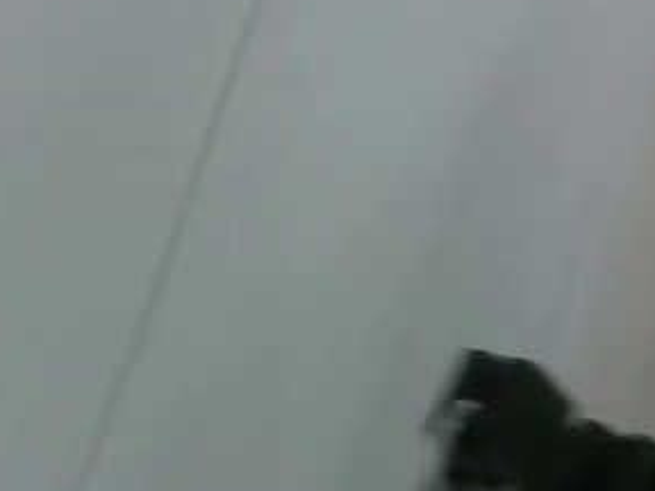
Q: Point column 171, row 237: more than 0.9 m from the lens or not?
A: no
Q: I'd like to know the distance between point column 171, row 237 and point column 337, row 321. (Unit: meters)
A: 0.207
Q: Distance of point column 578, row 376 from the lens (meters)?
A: 1.308
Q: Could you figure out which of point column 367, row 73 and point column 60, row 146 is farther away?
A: point column 367, row 73
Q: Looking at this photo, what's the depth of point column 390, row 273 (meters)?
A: 0.919
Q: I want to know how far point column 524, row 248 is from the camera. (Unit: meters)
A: 1.113
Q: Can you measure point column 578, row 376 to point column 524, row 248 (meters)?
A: 0.241
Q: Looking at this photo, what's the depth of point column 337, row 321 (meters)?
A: 0.870
